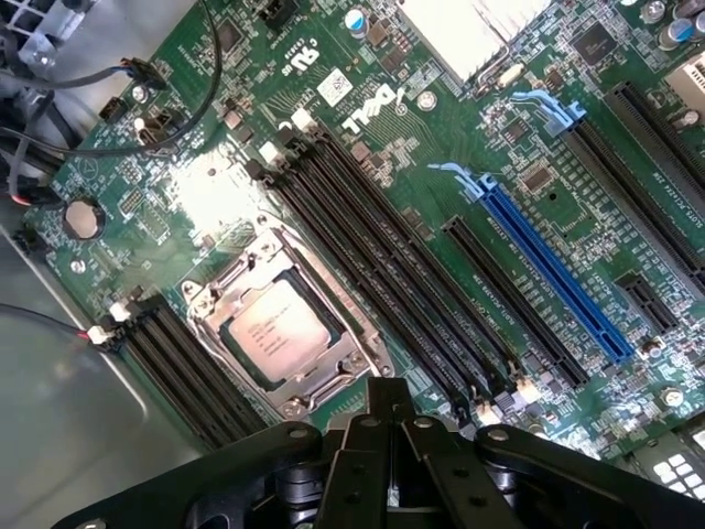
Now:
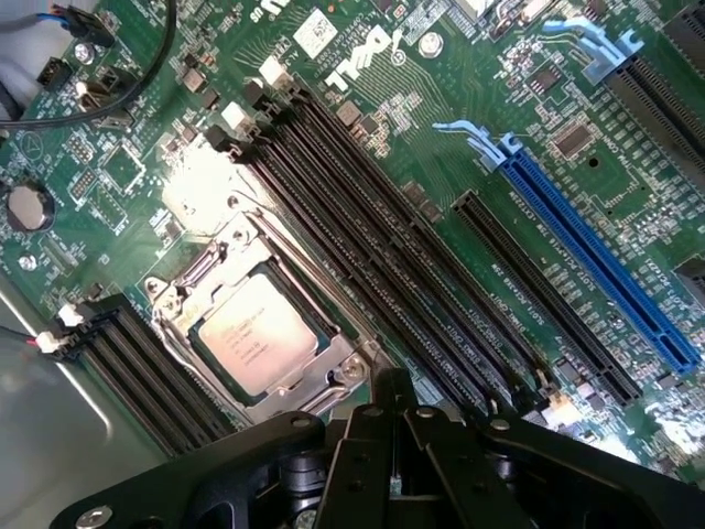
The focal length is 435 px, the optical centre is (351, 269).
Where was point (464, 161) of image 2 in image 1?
[452, 192]
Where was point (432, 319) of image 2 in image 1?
[424, 318]
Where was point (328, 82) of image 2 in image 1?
[344, 126]
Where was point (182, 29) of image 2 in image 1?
[224, 78]
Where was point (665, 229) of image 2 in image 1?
[607, 250]
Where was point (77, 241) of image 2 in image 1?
[123, 249]
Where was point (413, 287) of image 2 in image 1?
[410, 292]
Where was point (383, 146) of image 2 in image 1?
[387, 178]
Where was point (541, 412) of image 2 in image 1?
[511, 394]
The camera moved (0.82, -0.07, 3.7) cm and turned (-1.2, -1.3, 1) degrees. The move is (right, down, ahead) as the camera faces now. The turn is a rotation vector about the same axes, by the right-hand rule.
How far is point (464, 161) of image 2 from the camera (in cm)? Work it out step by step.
In image 1: (452, 192)
Lens distortion: small
Without the rotation = (452, 192) rotated by (1.2, 1.3, -1) degrees = (461, 180)
Disparity in y = 180 − 161 = 19 px
Pixels from centre = 180 − 269 = -89 px
Depth = (focal length × move down − pixels from centre × move ahead) / disparity = (435 × (-0.07) − (-89) × 3.7) / 19 = (-30.45 − (-329.3)) / 19 = 298.85 / 19 = 15.7 cm
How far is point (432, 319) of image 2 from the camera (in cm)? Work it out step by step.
In image 1: (424, 318)
Lens distortion: small
Without the rotation = (424, 318) rotated by (1.2, 1.3, -1) degrees = (435, 308)
Disparity in y = 308 − 319 = -11 px
Pixels from centre = 308 − 269 = 39 px
Depth = (focal length × move down − pixels from centre × move ahead) / disparity = (435 × (-0.07) − 39 × 3.7) / (-11) = (-30.45 − 144.3) / (-11) = -174.75 / (-11) = 15.9 cm
